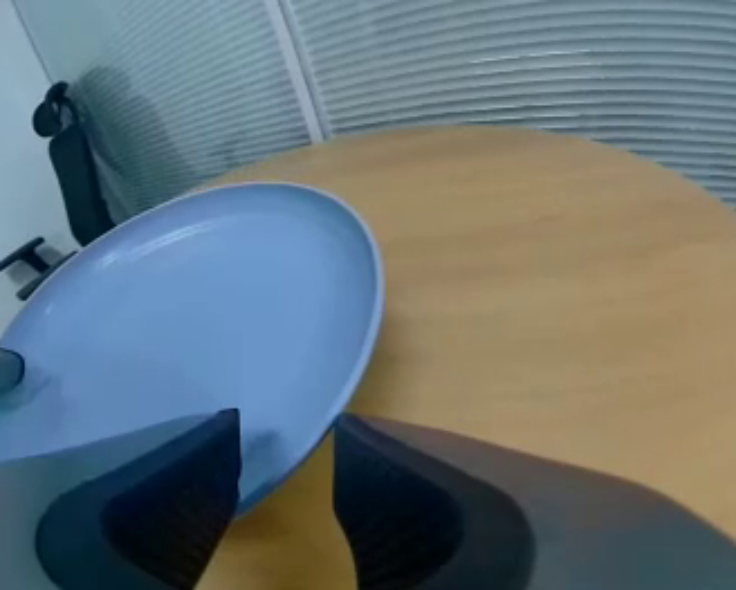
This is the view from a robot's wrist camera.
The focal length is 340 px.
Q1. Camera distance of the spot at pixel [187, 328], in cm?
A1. About 16.8 centimeters

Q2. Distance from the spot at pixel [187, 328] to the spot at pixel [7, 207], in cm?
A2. About 155.6 centimeters

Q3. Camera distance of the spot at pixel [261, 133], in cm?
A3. About 79.4 centimeters

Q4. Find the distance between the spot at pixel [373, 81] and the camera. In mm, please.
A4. About 638 millimeters

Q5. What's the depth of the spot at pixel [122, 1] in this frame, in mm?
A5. About 565 millimeters

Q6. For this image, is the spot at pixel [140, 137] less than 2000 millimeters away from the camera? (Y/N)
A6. Y

